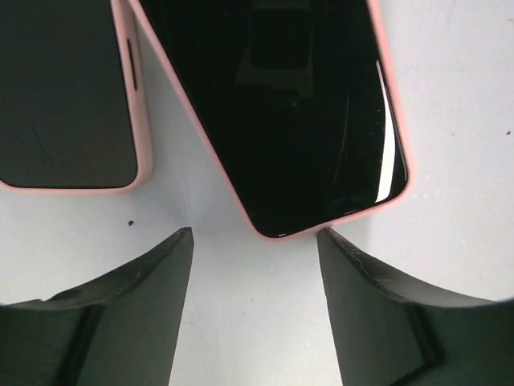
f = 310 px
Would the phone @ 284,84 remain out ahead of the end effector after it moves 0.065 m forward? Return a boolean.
false

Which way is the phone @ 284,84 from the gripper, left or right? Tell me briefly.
Right, judging by the image.

